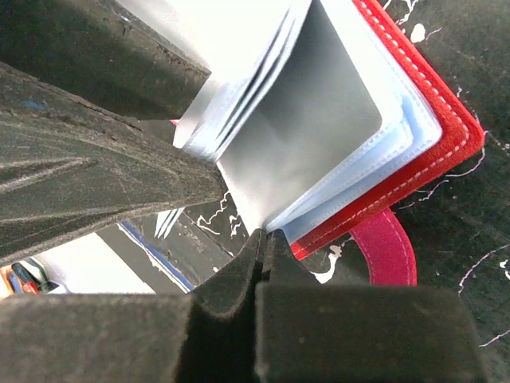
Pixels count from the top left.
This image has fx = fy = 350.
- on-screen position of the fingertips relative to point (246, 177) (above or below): below
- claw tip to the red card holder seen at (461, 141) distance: 8.6 centimeters
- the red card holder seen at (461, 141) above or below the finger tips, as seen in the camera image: above
